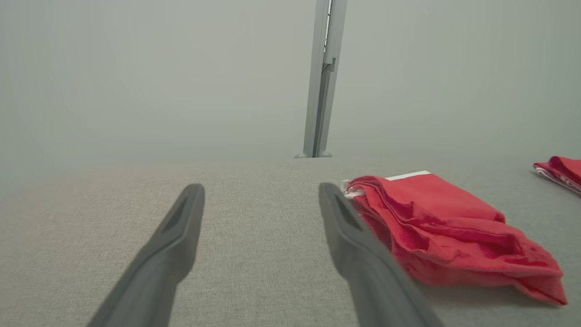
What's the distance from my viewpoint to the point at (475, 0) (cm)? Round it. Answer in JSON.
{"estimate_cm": 74}
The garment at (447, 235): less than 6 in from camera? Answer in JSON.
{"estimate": false}
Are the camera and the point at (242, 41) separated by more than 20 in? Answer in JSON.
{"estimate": true}
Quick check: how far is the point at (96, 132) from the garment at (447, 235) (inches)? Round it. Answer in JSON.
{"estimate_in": 32}
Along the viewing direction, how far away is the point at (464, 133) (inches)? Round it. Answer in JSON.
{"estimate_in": 36}
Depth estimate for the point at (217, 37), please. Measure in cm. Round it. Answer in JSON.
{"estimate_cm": 67}
